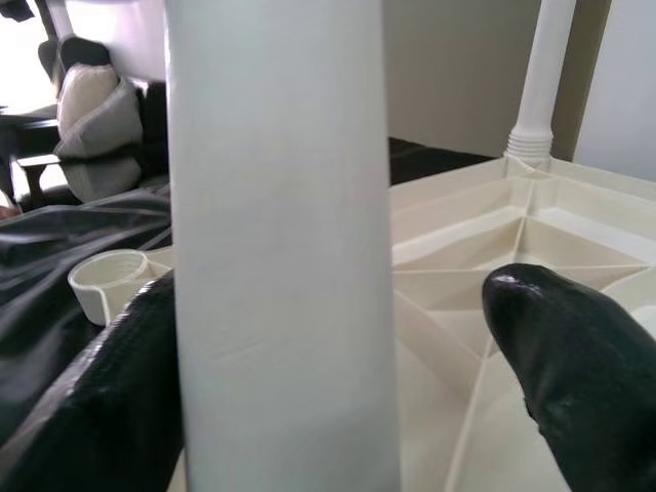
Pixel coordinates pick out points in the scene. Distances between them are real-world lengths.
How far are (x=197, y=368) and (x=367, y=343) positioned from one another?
2.7 cm

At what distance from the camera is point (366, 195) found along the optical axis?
0.227 feet

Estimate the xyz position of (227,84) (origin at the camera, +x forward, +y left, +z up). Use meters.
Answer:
(0.063, 0.015, 0.024)

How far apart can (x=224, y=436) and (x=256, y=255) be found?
0.029 m

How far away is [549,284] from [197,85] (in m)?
0.073

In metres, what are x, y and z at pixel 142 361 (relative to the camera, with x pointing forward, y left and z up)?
(0.063, 0.028, -0.019)

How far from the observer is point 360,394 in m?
0.068

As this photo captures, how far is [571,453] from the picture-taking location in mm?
67

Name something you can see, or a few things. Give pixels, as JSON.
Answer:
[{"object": "chair", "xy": [80, 51]}]

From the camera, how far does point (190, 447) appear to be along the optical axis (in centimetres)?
6.7

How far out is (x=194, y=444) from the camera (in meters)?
0.066

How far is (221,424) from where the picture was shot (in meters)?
0.064

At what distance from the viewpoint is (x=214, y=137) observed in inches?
2.51

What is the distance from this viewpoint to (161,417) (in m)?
0.065
